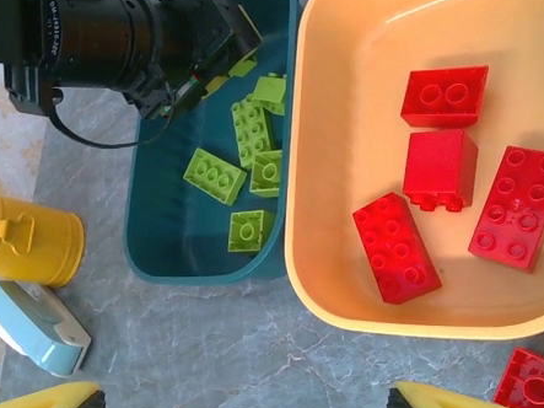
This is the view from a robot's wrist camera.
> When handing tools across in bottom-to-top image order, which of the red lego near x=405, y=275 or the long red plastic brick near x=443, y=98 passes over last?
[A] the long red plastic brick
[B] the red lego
[A] the long red plastic brick
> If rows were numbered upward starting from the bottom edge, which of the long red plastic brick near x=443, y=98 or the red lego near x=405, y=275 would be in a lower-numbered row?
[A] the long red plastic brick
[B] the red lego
[B] the red lego
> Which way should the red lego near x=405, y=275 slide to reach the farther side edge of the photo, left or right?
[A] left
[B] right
[A] left
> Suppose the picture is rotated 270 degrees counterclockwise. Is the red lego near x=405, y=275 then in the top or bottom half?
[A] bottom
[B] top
[A] bottom
